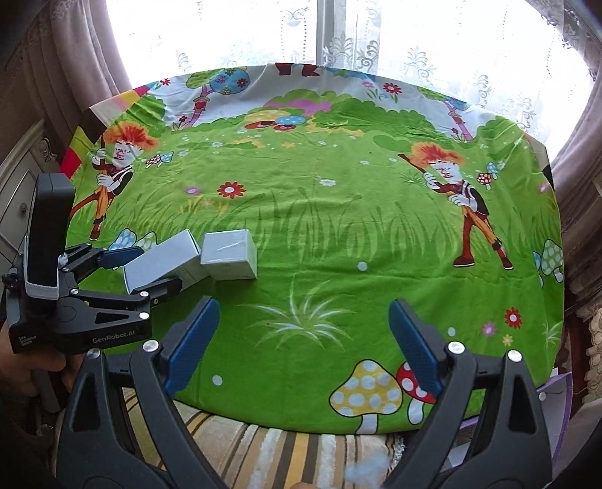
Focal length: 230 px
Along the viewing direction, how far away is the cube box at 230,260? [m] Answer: Approx. 0.189 m.
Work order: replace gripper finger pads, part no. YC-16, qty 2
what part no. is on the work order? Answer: YC-16
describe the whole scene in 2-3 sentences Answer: A surface covered with a bright green cloth printed with mushrooms, flowers and red-haired cartoon figures stands in front of a window with sheer white curtains. Two white boxes rest on the left side of the cloth, next to a second black gripper held by a hand. The camera's own gripper jaws, with blue pads, show at the bottom, and striped fabric is visible below the cloth.
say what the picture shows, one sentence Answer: Black grippers with blue pads reach over a green cartoon-print cloth where two plain white boxes sit next to each other.
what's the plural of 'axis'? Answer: The plural of 'axis' is 'axes'.
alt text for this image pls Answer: Two white boxes on a green cartoon-print cloth, with black grippers in view.
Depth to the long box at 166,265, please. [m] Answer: Approx. 0.182 m.
